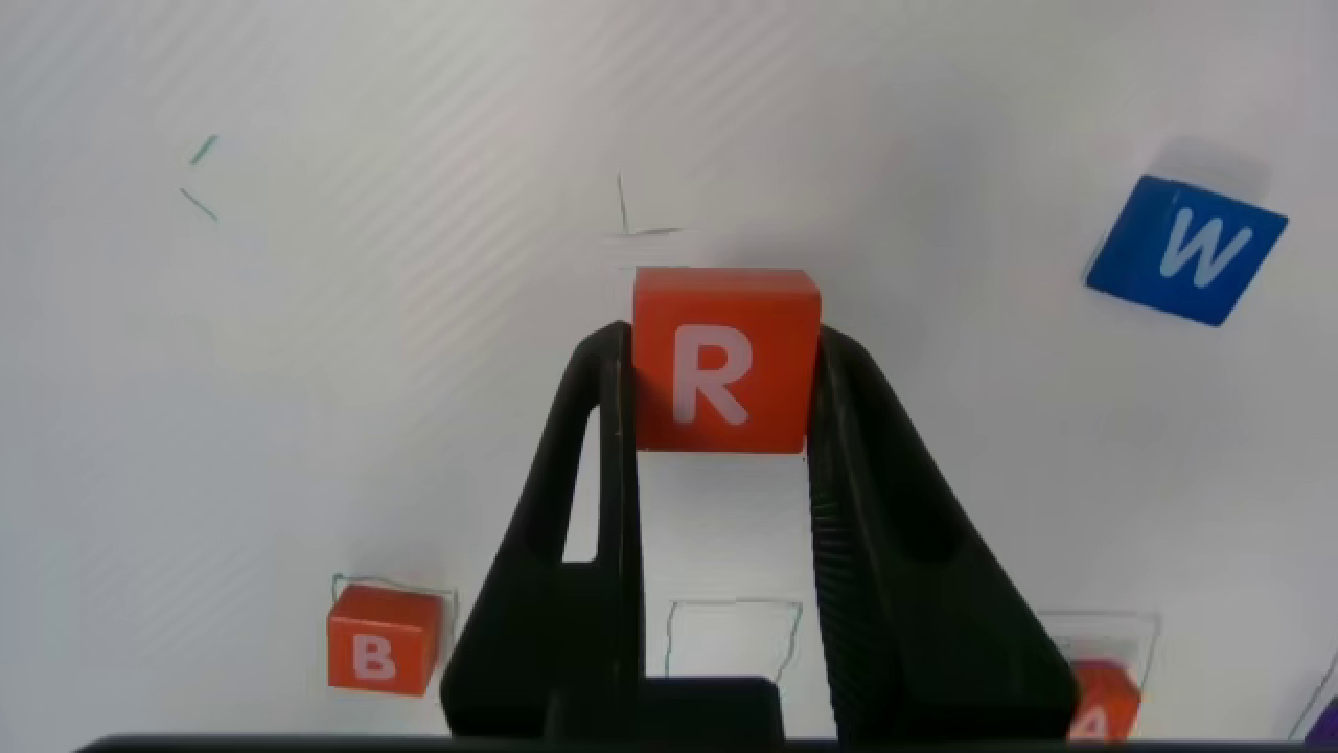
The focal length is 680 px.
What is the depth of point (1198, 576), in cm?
21.7
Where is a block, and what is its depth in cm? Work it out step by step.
Location: (722, 321)
Endpoints: (634, 358), (814, 362)
Apparent size = sqrt((814 - 634)**2 + (362 - 358)**2) = 180 px
Real size ~ 2.9 cm
Distance = focal length * real size / apparent size = 680 * 2.9 / 180 = 11.0 cm
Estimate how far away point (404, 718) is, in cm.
23.7
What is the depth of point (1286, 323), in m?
0.184
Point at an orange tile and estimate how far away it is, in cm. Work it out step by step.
Location: (383, 624)
Endpoints: (376, 689), (388, 589)
Apparent size = sqrt((388 - 376)**2 + (689 - 589)**2) = 101 px
Real size ~ 3.2 cm
Distance = focal length * real size / apparent size = 680 * 3.2 / 101 = 21.5 cm
